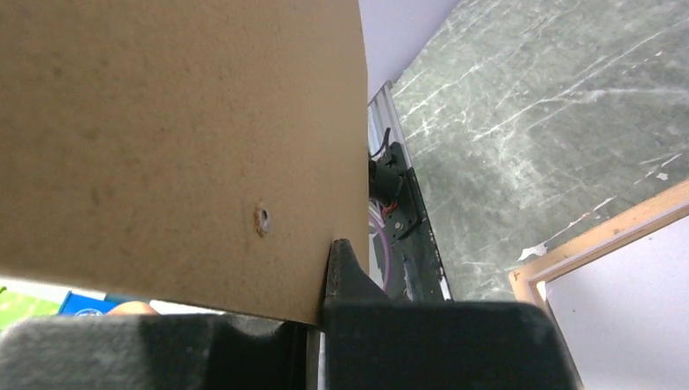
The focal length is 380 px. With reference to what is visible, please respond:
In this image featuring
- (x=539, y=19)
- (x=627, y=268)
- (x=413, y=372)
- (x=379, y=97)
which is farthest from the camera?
(x=379, y=97)

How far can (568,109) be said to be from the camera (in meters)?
0.426

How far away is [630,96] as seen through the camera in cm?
37.0

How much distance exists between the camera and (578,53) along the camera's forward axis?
0.440 m

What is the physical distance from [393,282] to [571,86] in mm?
355

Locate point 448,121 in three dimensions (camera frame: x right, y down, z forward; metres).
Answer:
(0.168, -0.119, 0.609)

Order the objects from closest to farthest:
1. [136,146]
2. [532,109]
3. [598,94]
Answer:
[136,146] → [598,94] → [532,109]

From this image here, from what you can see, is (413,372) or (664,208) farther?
(664,208)

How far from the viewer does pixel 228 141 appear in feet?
0.234

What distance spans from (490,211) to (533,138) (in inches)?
3.98

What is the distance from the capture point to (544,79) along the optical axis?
1.541 feet

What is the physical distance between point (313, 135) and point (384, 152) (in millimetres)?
617

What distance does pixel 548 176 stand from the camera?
0.419 m

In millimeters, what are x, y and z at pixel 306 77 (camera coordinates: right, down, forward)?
(-12, -38, 122)

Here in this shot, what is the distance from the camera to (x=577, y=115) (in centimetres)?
41.3

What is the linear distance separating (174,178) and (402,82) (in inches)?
30.72

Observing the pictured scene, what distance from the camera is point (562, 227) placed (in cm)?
38.6

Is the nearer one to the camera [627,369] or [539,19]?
[627,369]

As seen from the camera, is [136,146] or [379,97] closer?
[136,146]

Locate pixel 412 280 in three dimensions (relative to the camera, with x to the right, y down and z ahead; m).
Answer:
(0.098, 0.124, 0.551)

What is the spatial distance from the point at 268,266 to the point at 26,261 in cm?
4.5

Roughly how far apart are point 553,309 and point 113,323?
411 millimetres

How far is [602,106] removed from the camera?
0.392 meters
